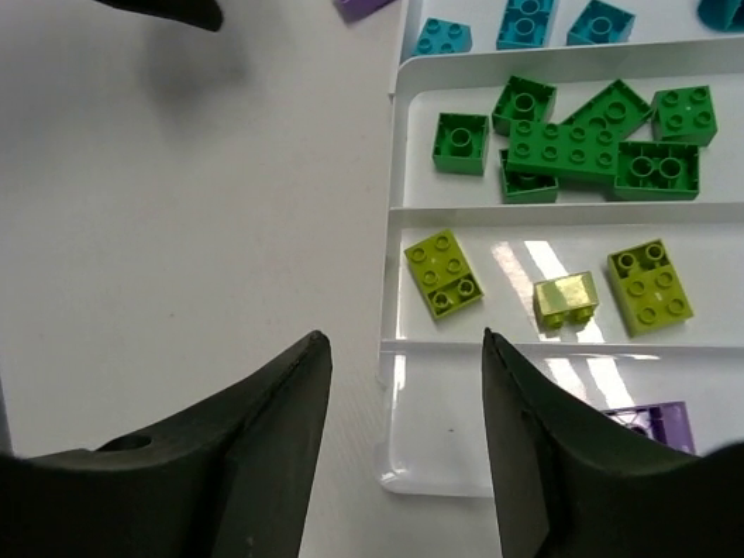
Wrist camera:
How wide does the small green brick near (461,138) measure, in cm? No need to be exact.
3 cm wide.
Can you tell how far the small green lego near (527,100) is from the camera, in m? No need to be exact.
Its depth is about 0.35 m.
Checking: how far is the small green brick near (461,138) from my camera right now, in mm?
Close to 355 mm.
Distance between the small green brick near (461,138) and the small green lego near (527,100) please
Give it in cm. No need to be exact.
~5 cm
